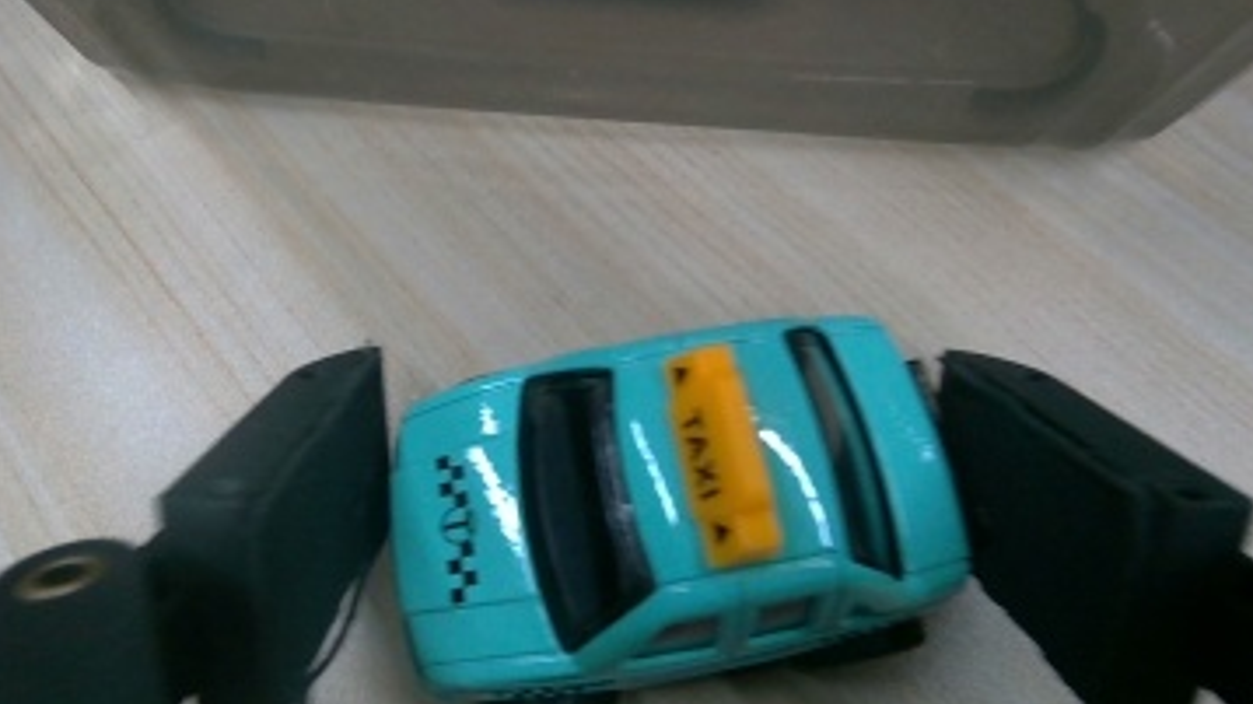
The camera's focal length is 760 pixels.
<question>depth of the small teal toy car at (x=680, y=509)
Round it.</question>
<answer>approximately 0.07 m</answer>
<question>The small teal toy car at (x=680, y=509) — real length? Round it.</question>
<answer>approximately 0.06 m</answer>
